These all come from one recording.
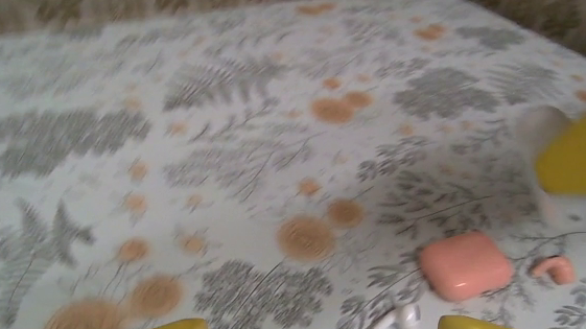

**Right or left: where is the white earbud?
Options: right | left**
right

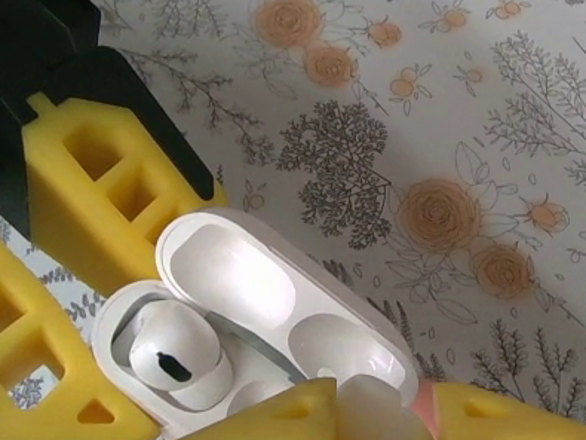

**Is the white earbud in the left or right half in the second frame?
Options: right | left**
left

